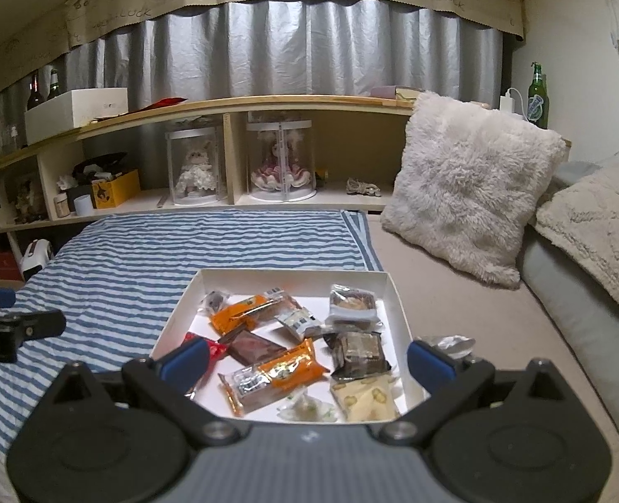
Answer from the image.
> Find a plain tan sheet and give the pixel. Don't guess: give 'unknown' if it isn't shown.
[454, 296]
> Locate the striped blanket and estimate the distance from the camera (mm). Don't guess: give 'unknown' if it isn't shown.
[143, 254], 592 mm
